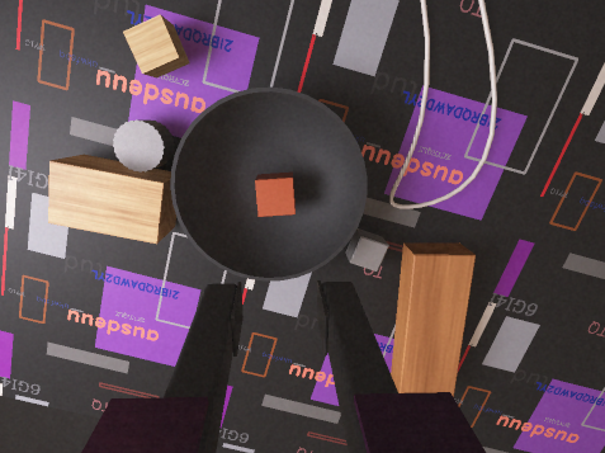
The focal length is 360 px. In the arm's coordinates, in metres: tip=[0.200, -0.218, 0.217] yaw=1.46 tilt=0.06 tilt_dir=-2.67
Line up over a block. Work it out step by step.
Block: at (275, 194)
Where the gripper would land: (283, 210)
Offset right in the picture ≈ -0.006 m
Offset up in the picture ≈ 0.013 m
Picture right, in the arm's axes = (cos(yaw), sin(yaw)) = (cos(1.46), sin(1.46)) = (0.111, 0.994)
Picture up, in the arm's axes = (-sin(yaw), cos(yaw)) = (-0.994, 0.111)
Move = offset right · picture right + offset up · picture up = -0.006 · (0.111, 0.994) + 0.013 · (-0.994, 0.111) = (-0.014, -0.005) m
Target = tip + move = (0.200, -0.218) + (-0.014, -0.005) = (0.186, -0.223) m
Distance to move = √((-0.014)² + (-0.005)²) = 0.015 m
Lined up before moving (within 0.02 m)? 0.015 < 0.02, so yes
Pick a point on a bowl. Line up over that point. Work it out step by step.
Bowl: at (268, 147)
Where the gripper would land: (283, 210)
Offset right in the picture ≈ -0.012 m
Offset up in the picture ≈ 0.047 m
Picture right, in the arm's axes = (cos(yaw), sin(yaw)) = (cos(1.46), sin(1.46)) = (0.111, 0.994)
Picture up, in the arm's axes = (-sin(yaw), cos(yaw)) = (-0.994, 0.111)
Move = offset right · picture right + offset up · picture up = -0.012 · (0.111, 0.994) + 0.047 · (-0.994, 0.111) = (-0.048, -0.007) m
Target = tip + move = (0.200, -0.218) + (-0.048, -0.007) = (0.152, -0.225) m
Distance to move = √((-0.048)² + (-0.007)²) = 0.049 m
Lined up before moving (within 0.02 m)? 0.049 ≥ 0.02, so no
